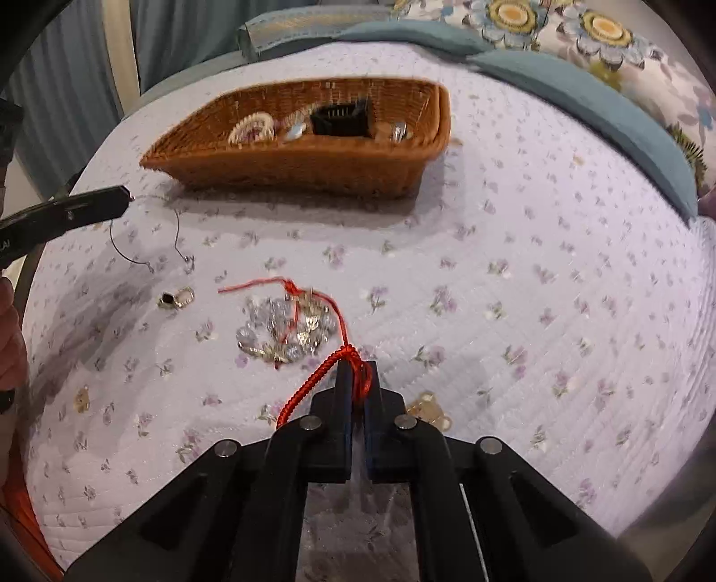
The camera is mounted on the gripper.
Operator: Check if the spot at pixel (407, 486) is closer to camera than the spot at pixel (436, 284).
A. No
B. Yes
Robot: B. Yes
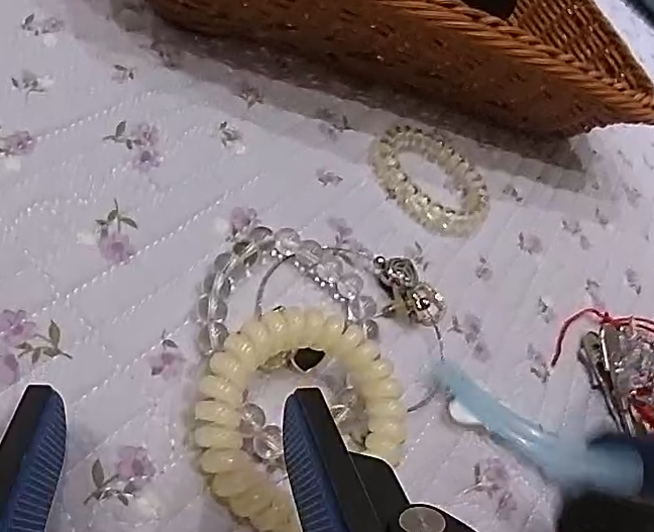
Operator: Check if the brown wicker basket at (526, 56) is closer to camera than the spot at pixel (298, 192).
A. Yes
B. No
Robot: B. No
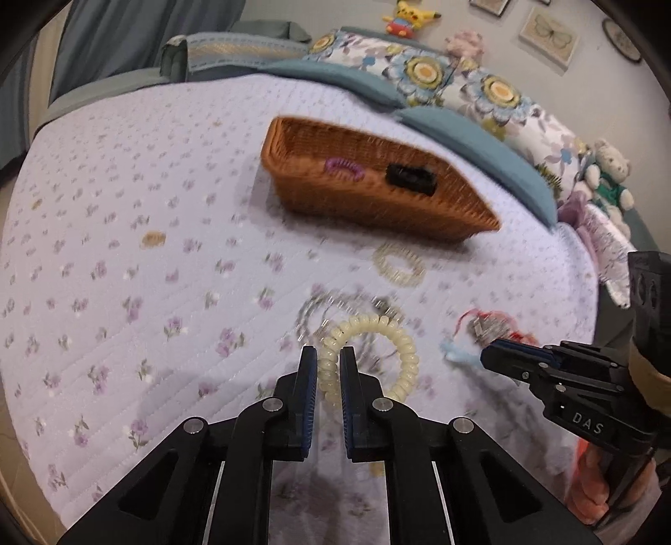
Operator: Check if the flowered bedspread at (125, 251) is closer to camera than the basket at (377, 196).
A. Yes
B. No
Robot: A. Yes
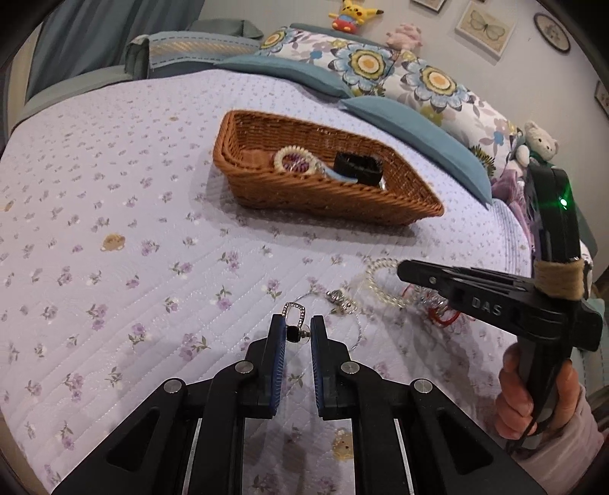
Operator: Check if the lilac flowered quilt at (113, 228) is closer to camera than the spot at pixel (494, 292).
A. No
B. Yes
Robot: A. No
